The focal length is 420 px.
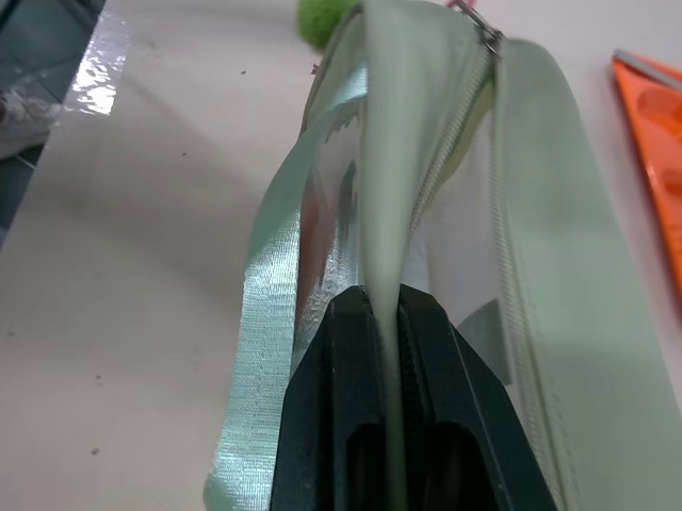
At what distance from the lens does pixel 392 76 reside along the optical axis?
107 millimetres

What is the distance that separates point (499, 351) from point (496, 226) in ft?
0.104

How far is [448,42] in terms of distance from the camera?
4.55 inches

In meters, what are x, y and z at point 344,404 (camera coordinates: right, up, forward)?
(0.001, -0.022, 0.062)

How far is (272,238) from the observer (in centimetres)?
12.4

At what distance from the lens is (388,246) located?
0.086 meters

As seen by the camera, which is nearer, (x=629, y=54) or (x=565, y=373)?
(x=565, y=373)

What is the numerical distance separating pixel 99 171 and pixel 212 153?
7.1cm

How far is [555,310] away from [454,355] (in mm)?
43

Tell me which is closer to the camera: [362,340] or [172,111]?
[362,340]

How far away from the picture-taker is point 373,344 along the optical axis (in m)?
0.071

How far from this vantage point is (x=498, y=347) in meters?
0.093

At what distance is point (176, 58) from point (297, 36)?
10.4 centimetres

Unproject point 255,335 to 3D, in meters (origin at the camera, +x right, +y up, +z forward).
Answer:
(-0.022, -0.023, 0.119)

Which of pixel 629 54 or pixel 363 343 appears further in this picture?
pixel 629 54

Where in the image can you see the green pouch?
(319,225)

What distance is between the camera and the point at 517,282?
0.320ft

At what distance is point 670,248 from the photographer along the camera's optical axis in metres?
0.349
